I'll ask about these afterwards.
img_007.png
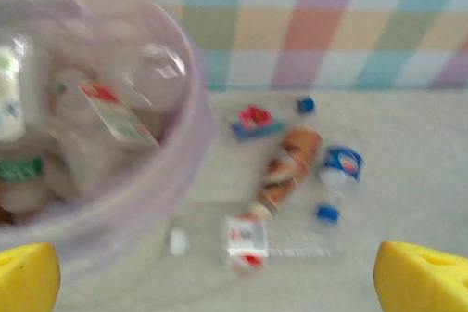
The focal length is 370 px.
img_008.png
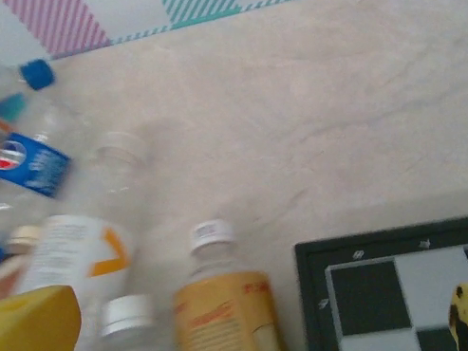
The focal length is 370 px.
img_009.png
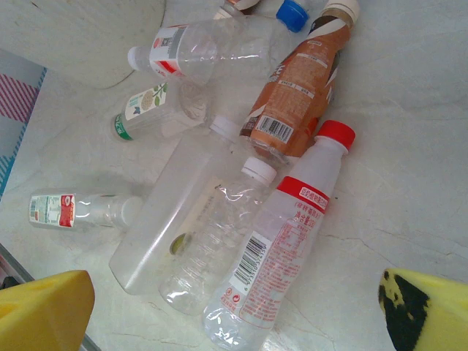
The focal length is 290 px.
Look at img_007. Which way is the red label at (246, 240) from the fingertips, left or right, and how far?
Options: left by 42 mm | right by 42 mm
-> right by 42 mm
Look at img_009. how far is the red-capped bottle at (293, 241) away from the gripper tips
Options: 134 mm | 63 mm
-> 134 mm
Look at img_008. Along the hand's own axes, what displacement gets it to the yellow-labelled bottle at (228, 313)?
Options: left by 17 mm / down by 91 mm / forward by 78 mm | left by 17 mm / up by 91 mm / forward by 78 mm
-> left by 17 mm / down by 91 mm / forward by 78 mm
